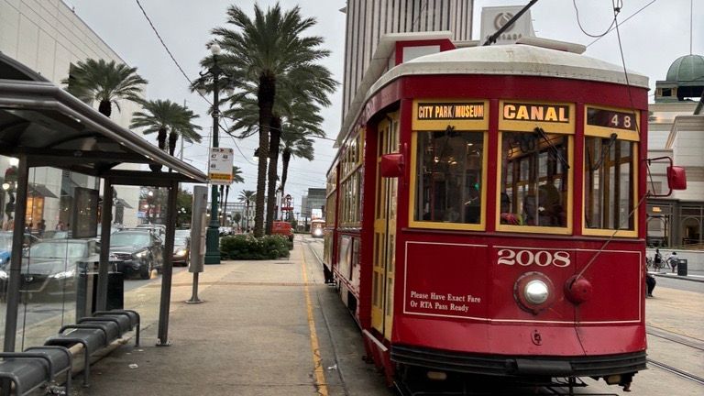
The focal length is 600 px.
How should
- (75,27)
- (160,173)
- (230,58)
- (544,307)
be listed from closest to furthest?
(544,307) → (160,173) → (230,58) → (75,27)

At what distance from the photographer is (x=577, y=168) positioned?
5105 millimetres

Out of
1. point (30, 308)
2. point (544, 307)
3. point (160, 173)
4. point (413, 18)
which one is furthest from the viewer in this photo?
point (413, 18)

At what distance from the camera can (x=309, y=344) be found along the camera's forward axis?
331 inches

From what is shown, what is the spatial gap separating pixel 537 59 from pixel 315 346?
4.96m

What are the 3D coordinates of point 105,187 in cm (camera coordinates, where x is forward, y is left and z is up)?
(782, 320, 14)

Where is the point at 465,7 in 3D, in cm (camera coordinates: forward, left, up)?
(5016, -945, 1588)

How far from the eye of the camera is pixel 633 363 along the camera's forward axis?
16.6 feet

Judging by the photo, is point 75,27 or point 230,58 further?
point 75,27

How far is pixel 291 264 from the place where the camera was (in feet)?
78.2

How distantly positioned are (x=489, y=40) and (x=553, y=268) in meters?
5.23

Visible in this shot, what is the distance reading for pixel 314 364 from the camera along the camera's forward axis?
23.8 ft

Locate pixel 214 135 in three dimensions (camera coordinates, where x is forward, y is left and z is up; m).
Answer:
(20.75, 4.76, 2.17)

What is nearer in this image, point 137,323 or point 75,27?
point 137,323

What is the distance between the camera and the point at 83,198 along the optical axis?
7371mm

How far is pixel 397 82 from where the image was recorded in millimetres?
5508

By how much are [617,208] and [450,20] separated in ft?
156

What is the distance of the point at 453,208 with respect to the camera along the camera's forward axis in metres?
5.18

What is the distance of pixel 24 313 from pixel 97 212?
2218 millimetres

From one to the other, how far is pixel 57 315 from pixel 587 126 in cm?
584

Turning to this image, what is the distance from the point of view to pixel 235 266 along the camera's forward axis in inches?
858

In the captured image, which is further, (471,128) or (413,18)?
(413,18)

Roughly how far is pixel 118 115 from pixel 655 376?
55.2 metres
